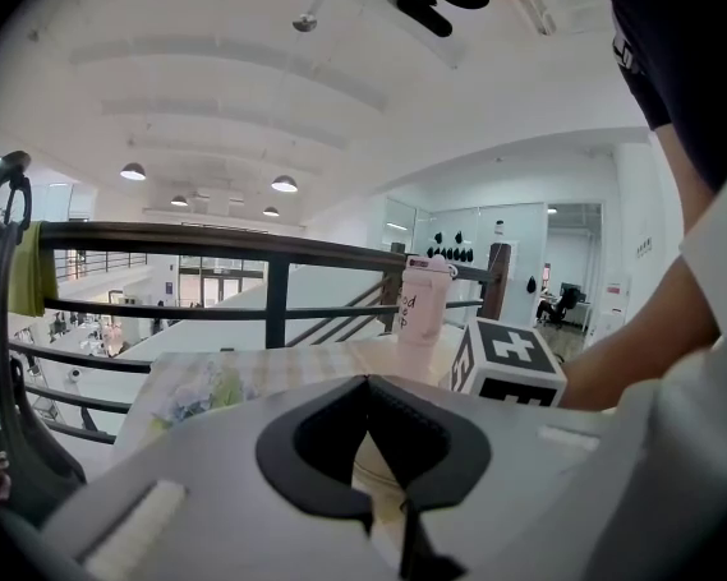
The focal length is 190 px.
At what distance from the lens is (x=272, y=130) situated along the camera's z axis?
3.097 m

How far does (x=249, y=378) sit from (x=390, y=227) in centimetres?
428.4

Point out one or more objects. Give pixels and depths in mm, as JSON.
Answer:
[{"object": "pink bottle", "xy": [424, 303], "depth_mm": 332}]

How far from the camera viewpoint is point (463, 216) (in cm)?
366.5

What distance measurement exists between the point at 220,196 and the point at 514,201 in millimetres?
7486

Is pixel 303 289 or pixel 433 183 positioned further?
pixel 433 183

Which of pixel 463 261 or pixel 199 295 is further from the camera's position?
pixel 199 295

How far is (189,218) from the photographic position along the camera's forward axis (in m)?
4.817

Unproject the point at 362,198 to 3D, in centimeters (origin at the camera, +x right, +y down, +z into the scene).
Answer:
(-2.7, -179.3, 351.0)

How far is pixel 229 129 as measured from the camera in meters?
2.828

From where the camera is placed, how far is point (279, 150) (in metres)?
3.850

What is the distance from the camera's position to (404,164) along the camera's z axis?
88.21 inches

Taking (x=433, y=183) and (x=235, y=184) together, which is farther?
(x=235, y=184)

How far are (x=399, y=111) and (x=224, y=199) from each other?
549.1 cm

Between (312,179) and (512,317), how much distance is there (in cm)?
609.5

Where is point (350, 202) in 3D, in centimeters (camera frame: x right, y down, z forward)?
(-28.2, -192.9, 395.8)

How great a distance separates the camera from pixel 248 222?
5635mm

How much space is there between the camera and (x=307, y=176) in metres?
5.037
